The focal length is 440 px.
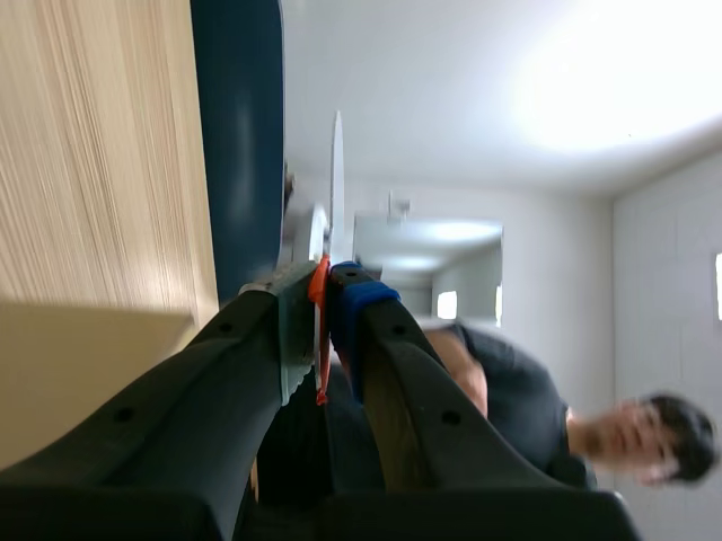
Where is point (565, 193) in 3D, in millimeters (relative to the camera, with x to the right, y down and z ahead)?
(1247, -471, 2769)

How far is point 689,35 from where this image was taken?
1.352m

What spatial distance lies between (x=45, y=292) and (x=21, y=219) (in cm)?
4.6

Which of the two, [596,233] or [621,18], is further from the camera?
[596,233]

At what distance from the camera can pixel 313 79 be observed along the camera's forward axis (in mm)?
1751

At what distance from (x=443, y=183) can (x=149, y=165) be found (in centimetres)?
251.0

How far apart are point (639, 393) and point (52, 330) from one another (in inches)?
114.51

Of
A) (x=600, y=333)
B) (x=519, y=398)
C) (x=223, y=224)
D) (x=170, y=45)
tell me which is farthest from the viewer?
(x=600, y=333)

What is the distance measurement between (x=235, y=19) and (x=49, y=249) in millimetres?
347

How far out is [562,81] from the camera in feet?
5.368

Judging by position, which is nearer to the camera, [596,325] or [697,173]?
[697,173]

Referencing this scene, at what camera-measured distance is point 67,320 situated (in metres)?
0.191

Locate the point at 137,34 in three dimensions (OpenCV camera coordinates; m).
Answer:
(-0.173, -0.175, 0.326)

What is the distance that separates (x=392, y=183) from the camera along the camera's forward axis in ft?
9.171

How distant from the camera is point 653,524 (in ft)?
7.529

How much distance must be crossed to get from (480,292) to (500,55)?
5.504ft

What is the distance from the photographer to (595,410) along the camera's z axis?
8.820 feet

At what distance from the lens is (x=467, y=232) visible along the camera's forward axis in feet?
9.224

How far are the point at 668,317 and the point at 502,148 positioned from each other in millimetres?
1241

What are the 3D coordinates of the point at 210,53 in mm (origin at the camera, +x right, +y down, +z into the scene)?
(-173, -236, 481)

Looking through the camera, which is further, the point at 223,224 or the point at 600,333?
the point at 600,333

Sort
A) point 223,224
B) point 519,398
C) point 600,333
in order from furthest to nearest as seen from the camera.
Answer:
1. point 600,333
2. point 519,398
3. point 223,224

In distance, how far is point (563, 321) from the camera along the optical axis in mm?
2736
